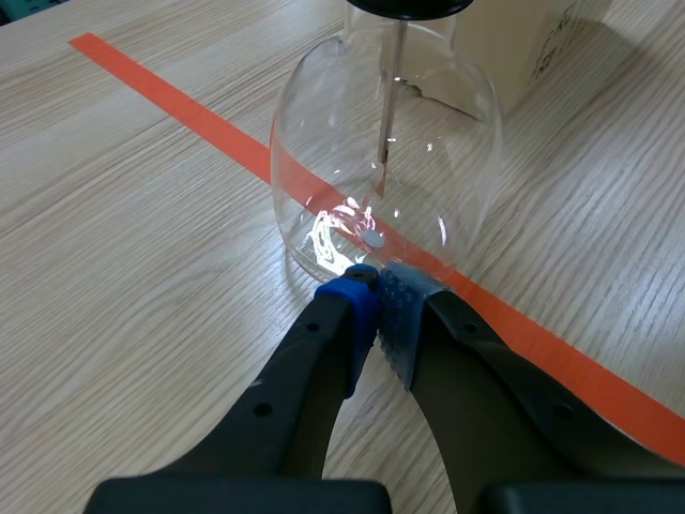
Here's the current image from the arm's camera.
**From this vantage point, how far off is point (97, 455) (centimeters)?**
15.8

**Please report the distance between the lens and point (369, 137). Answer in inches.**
5.6

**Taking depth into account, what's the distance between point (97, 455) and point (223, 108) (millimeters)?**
210

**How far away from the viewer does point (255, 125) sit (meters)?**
0.263

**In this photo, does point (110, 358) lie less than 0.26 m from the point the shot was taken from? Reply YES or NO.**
YES

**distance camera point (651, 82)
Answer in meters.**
0.291

